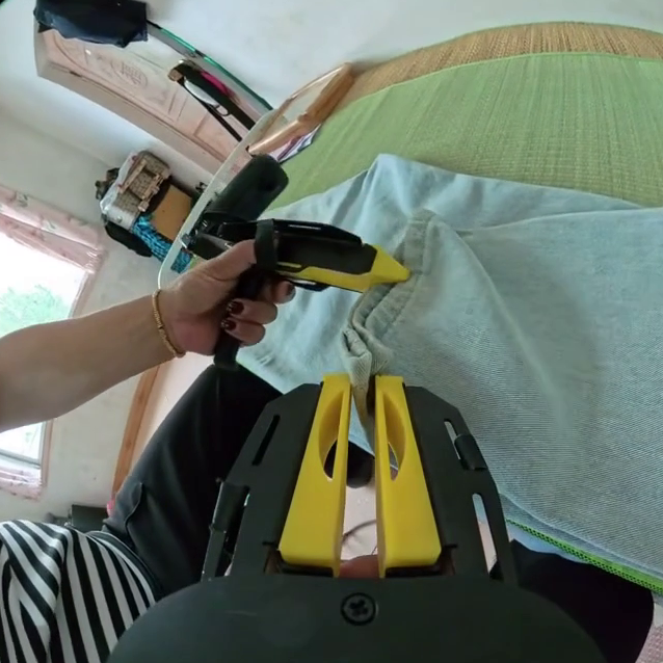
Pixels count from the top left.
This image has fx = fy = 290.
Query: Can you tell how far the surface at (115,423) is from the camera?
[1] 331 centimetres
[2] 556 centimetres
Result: [1]
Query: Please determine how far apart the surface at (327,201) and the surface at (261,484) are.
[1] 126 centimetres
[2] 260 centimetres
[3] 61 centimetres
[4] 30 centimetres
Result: [3]
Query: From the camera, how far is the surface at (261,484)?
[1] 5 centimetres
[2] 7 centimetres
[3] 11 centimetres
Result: [2]
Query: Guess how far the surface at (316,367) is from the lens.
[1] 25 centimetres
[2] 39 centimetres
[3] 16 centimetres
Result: [2]
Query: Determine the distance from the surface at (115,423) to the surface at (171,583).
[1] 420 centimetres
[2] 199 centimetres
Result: [1]
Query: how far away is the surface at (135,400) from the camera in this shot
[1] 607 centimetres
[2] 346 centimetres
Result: [2]
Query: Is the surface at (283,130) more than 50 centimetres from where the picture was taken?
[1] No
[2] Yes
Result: [2]
